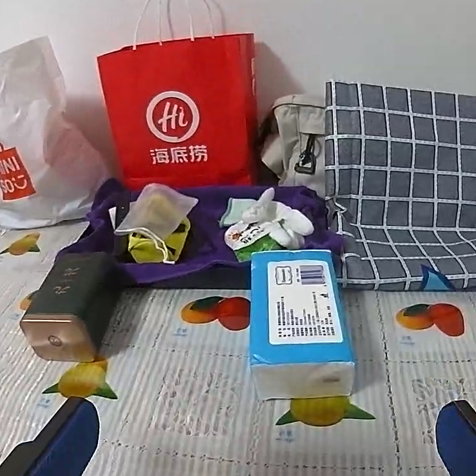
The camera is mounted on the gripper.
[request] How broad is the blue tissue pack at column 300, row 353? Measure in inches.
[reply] 3.4 inches
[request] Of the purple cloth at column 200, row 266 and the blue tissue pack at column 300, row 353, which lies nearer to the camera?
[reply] the blue tissue pack
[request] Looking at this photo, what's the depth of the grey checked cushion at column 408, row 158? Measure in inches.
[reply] 20.7 inches
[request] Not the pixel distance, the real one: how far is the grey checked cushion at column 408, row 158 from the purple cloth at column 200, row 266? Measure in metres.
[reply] 0.329 metres
